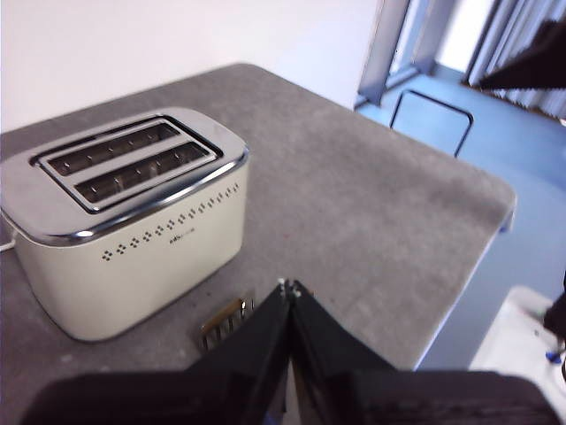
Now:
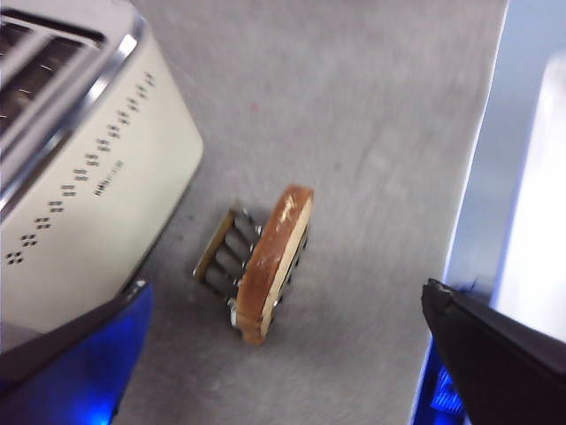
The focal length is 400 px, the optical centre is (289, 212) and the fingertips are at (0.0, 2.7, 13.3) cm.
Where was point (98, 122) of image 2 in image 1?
[196, 198]
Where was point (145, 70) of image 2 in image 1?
[236, 180]
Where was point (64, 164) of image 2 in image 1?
[167, 213]
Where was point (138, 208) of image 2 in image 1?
[183, 266]
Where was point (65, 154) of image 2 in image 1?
[170, 208]
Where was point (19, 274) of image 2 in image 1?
[103, 268]
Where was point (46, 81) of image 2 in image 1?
[175, 164]
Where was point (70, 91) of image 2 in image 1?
[188, 175]
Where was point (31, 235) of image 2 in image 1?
[124, 246]
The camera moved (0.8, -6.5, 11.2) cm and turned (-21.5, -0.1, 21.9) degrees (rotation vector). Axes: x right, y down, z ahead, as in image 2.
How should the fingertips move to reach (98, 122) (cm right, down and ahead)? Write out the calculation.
Same point in image 1: (196, 198)
Lens distortion: small
With the camera's turn undone = (196, 198) rotated by (21.5, 0.1, -21.9) degrees = (162, 82)
Disparity in x = 162 - 98 = 64 px
Pixels from centre = 162 - 289 = -127 px
Depth = (focal length × move right - pixels from centre × move ahead) / disparity = (400 × 0.8 - (-127) × 11.2) / 64 = (320 - (-1422.4)) / 64 = 1742.4 / 64 = 27.2 cm
Right of the camera = (x - centre x) × depth / focal length = (98 - 289) × 27.2 / 400 = -13.0 cm
Down from the camera = (y - centre y) × depth / focal length = (122 - 212) × 27.2 / 400 = -6.1 cm
From the fingertips = (right, down, depth) - fingertips = (-13.0, -6.1, 27.2) - (0.0, 2.7, 13.3) = (-13.0, -8.8, 13.9) cm
Between the fingers? no
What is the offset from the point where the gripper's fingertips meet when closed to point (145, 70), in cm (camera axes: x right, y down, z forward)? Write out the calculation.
Same point in image 1: (236, 180)
Lens distortion: small
With the camera's turn undone = (236, 180) rotated by (21.5, 0.1, -21.9) degrees = (192, 46)
Disparity in x = 192 - 145 = 47 px
Pixels from centre = 192 - 289 = -97 px
Depth = (focal length × move right - pixels from centre × move ahead) / disparity = (400 × 0.8 - (-97) × 11.2) / 47 = (320 - (-1086.4)) / 47 = 1406.4 / 47 = 29.9 cm
Right of the camera = (x - centre x) × depth / focal length = (145 - 289) × 29.9 / 400 = -10.8 cm
Down from the camera = (y - centre y) × depth / focal length = (70 - 212) × 29.9 / 400 = -10.6 cm
From the fingertips = (right, down, depth) - fingertips = (-10.8, -10.6, 29.9) - (0.0, 2.7, 13.3) = (-10.8, -13.3, 16.6) cm
Between the fingers? no
